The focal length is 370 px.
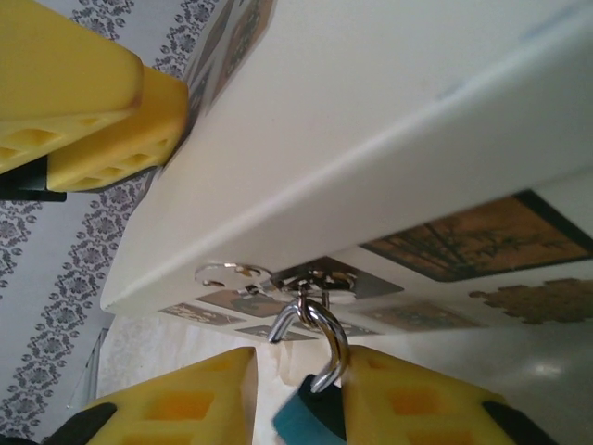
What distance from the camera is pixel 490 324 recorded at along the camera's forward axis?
96 mm

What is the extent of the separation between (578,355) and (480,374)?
2.4 cm

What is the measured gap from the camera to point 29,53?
82mm

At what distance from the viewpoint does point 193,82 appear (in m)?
0.14

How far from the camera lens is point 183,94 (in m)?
0.12

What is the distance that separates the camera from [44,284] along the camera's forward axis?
62.5 cm

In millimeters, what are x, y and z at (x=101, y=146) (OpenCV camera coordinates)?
(-67, -27, 124)

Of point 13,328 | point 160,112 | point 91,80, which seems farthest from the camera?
point 13,328

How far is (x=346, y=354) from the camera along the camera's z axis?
83 millimetres

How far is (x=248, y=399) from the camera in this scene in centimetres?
7.8

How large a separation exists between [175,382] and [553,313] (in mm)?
82

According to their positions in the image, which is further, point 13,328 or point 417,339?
point 13,328

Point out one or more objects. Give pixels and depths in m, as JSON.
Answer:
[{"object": "padlock", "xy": [301, 424], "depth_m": 0.083}]

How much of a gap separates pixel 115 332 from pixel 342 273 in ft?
1.94

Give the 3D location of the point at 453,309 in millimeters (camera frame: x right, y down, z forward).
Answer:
(38, 20, 87)

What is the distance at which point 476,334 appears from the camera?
0.339 feet

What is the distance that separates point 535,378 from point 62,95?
0.437 ft

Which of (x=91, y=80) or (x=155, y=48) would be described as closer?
(x=91, y=80)
